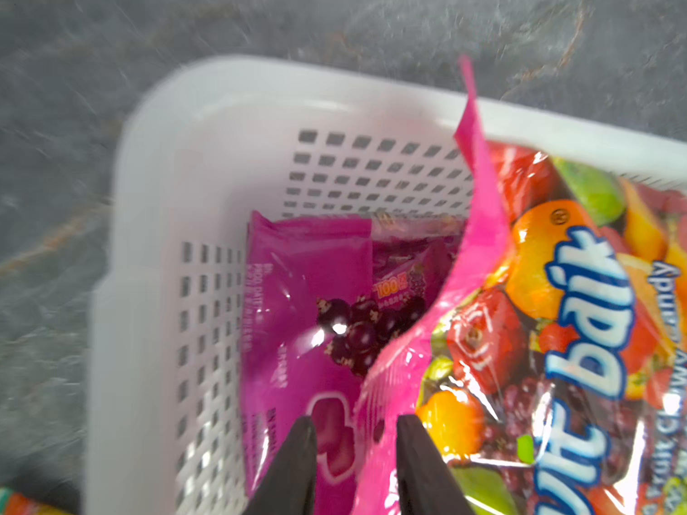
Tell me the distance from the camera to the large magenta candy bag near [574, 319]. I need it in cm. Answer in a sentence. The camera is 12.4 centimetres from the large magenta candy bag near [574, 319].
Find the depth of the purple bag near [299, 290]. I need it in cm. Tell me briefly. Its depth is about 12.5 centimetres.
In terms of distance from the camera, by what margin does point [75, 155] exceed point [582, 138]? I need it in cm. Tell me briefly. Close to 3.8 centimetres.
